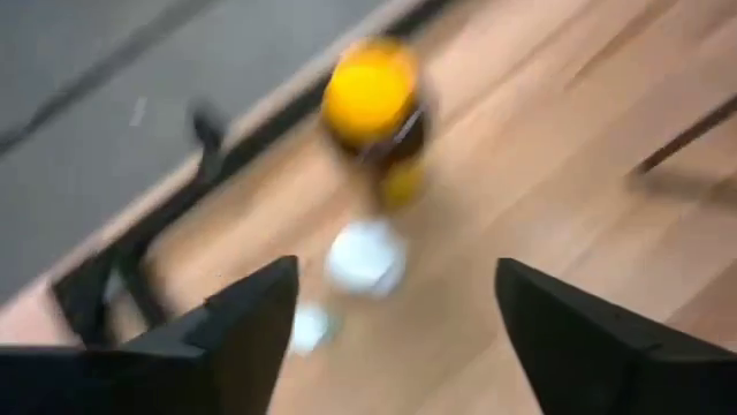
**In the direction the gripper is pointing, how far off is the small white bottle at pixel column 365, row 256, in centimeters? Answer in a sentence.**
Looking down the gripper's axis, the fingertips are behind the small white bottle at pixel column 365, row 256 by 11.1 centimeters.

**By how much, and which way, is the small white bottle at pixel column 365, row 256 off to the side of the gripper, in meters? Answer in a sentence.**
Measured left/right from the fingertips, the small white bottle at pixel column 365, row 256 sits 0.014 meters to the left.

